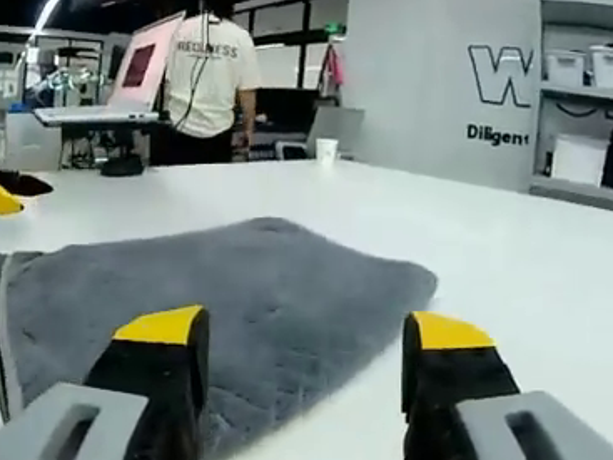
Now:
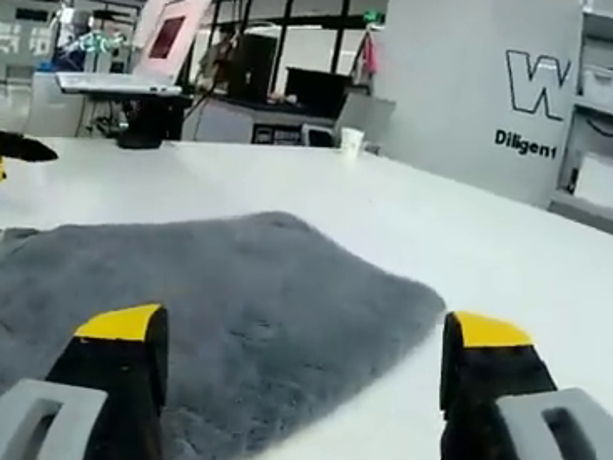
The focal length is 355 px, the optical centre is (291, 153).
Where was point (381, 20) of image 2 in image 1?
[343, 31]
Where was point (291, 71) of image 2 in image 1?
[259, 91]
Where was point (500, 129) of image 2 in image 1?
[471, 124]
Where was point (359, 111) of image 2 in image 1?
[330, 122]
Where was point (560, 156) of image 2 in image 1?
[533, 142]
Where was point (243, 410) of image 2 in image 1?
[267, 383]
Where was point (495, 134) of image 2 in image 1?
[466, 129]
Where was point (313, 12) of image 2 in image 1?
[275, 30]
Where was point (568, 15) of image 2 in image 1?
[525, 5]
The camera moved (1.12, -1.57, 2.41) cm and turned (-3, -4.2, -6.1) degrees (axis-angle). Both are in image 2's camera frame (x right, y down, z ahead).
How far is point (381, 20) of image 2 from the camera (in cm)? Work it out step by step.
Same point in image 1: (343, 31)
Lens distortion: too large to triangulate
Depth ≈ 359.2 cm
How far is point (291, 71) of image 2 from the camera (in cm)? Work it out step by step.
Same point in image 1: (259, 91)
Lens distortion: small
Without the rotation = (259, 91) rotated by (3, 4.2, 6.1) degrees = (293, 70)
Disparity in x = 293 − 291 = 2 px, too small to triangulate
Depth ≈ 380.4 cm
